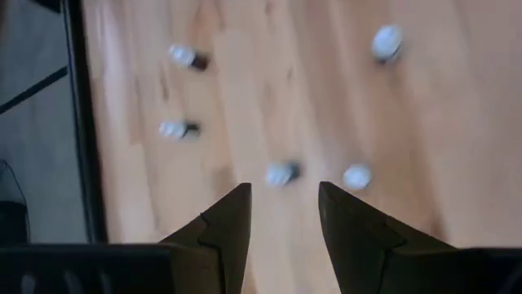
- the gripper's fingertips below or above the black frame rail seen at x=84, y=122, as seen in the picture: Below.
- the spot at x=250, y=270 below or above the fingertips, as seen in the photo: Below.
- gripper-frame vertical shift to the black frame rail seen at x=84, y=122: 4 centimeters down.
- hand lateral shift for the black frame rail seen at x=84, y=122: 27 centimeters to the left.
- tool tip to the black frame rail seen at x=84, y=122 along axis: 27 centimeters.
